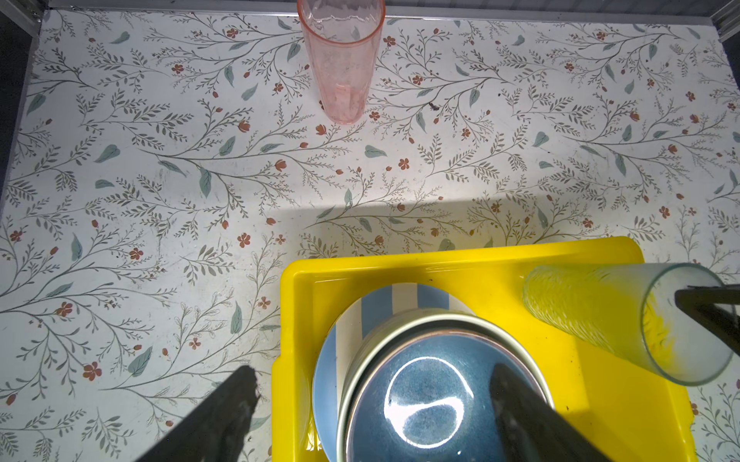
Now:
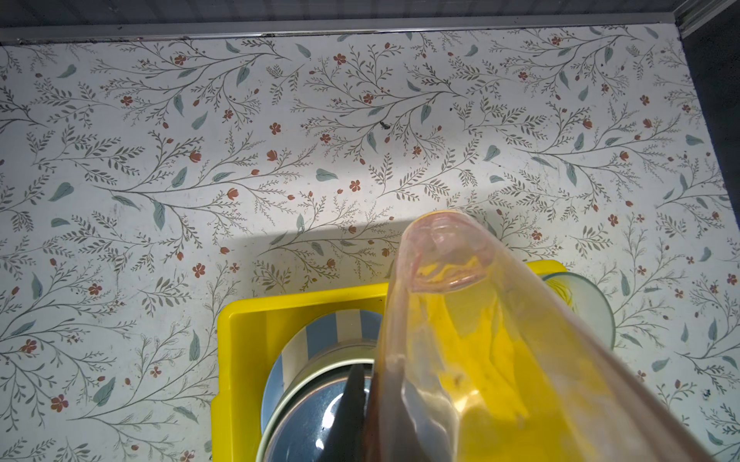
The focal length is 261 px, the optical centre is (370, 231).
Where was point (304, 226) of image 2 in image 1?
[352, 202]
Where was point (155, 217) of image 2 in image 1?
[201, 184]
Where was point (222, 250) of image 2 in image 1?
[268, 220]
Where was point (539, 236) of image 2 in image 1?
[590, 224]
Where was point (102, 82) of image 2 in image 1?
[154, 50]
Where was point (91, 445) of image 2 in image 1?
[123, 418]
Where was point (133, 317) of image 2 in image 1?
[174, 284]
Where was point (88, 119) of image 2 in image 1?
[138, 84]
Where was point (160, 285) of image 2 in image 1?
[203, 253]
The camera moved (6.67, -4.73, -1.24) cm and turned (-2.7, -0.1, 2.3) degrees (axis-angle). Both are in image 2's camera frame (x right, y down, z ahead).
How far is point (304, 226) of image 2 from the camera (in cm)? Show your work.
Same point in image 1: (352, 202)
Lens distortion: small
Without the rotation = (352, 202) rotated by (2.7, 0.1, -2.3) degrees = (351, 190)
Parallax in x = 351 - 304 = 47 px
Pixels from centre = 351 - 370 = -19 px
Depth = (focal length * move right - pixels from centre * move ahead) / parallax = (261 * 6.67 - (-19) * (-1.24)) / 47 = (1740.87 - 23.56) / 47 = 1717.31 / 47 = 36.5 cm
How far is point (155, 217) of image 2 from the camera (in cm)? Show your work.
Same point in image 1: (201, 184)
Lens distortion: small
Without the rotation = (201, 184) rotated by (2.7, 0.1, -2.3) degrees = (198, 178)
Parallax in x = 198 - 155 = 43 px
Pixels from centre = 198 - 370 = -172 px
Depth = (focal length * move right - pixels from centre * move ahead) / parallax = (261 * 6.67 - (-172) * (-1.24)) / 43 = (1740.87 - 213.28) / 43 = 1527.59 / 43 = 35.5 cm
